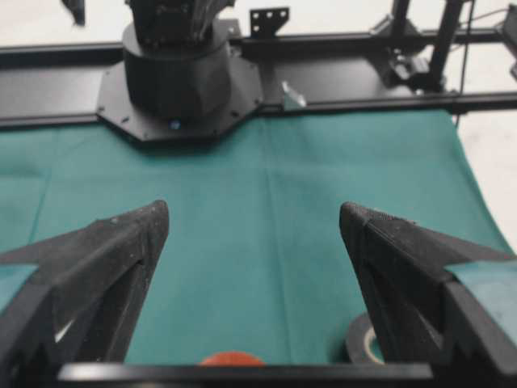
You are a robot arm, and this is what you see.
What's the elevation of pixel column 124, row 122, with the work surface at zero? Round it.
approximately 2 centimeters
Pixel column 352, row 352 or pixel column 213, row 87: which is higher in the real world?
pixel column 213, row 87
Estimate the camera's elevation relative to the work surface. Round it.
approximately 39 centimeters
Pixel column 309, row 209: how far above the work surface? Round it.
approximately 0 centimeters
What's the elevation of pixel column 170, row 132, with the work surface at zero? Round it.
approximately 2 centimeters
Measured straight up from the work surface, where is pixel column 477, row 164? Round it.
approximately 0 centimeters
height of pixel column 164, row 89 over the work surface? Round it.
approximately 6 centimeters
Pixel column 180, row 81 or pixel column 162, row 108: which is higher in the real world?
pixel column 180, row 81
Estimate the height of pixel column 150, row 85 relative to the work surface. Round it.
approximately 6 centimeters
